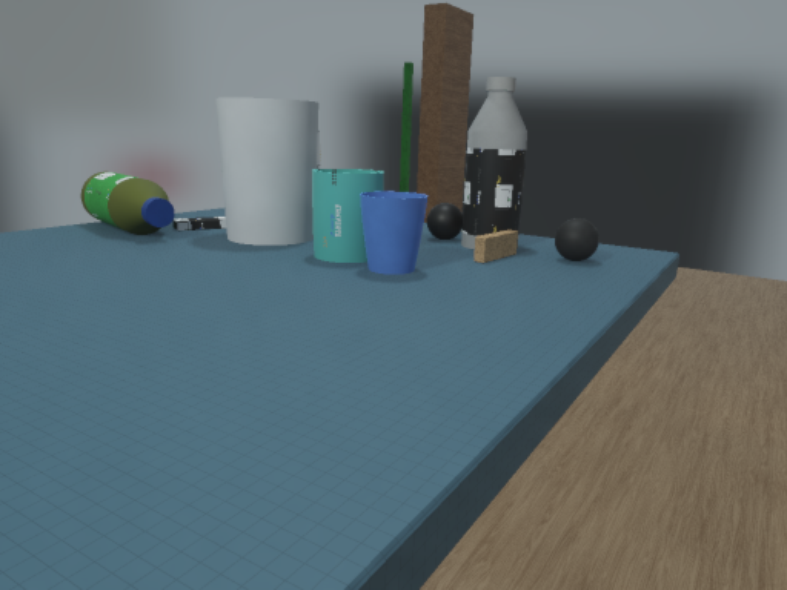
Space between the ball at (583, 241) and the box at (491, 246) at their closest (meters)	0.038
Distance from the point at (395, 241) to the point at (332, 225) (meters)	0.075
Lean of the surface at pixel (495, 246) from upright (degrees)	0
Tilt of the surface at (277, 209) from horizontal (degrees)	87
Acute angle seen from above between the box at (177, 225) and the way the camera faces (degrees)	58
